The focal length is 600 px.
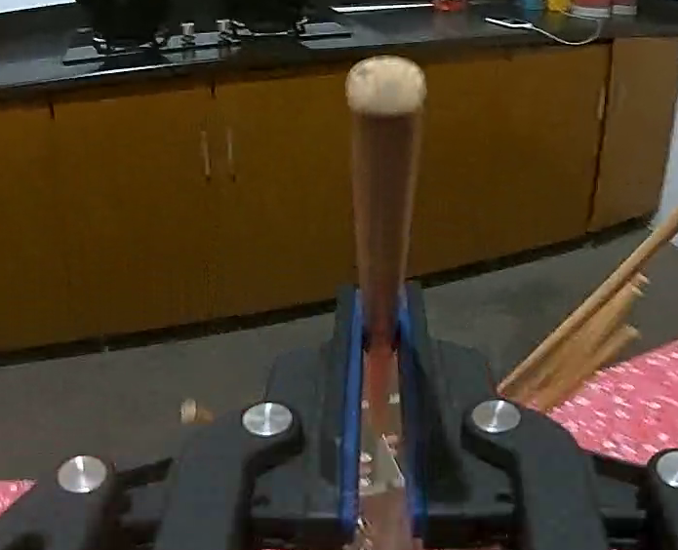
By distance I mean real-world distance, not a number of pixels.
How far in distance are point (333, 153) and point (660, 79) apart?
1.17m

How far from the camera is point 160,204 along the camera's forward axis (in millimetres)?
1413

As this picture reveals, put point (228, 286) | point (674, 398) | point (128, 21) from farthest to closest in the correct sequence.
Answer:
point (228, 286)
point (128, 21)
point (674, 398)

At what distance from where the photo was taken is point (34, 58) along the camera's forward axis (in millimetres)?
1320

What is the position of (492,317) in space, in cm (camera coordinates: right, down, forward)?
(44.2, 13.2, 171.3)

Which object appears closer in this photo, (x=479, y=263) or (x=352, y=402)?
(x=352, y=402)

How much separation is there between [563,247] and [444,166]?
2.215 feet

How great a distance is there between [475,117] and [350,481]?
160.7 centimetres

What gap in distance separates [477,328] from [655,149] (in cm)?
94.4

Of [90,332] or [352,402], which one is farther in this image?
[90,332]

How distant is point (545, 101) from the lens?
1623 mm

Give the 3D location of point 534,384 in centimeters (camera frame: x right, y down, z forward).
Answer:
(10.7, 6.4, 32.1)

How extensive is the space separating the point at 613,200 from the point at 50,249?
1768 millimetres

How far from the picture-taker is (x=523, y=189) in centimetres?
175.8

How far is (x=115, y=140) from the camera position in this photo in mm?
1295

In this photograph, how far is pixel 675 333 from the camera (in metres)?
1.57

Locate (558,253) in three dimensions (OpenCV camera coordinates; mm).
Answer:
(761, -59, 1996)

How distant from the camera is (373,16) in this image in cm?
169.0

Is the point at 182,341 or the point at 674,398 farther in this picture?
the point at 182,341

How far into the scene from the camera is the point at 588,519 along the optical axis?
6.3 cm

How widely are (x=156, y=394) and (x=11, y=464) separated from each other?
16.65 inches

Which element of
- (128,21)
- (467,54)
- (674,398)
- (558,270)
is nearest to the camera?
(674,398)

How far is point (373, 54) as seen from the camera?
1.38 meters
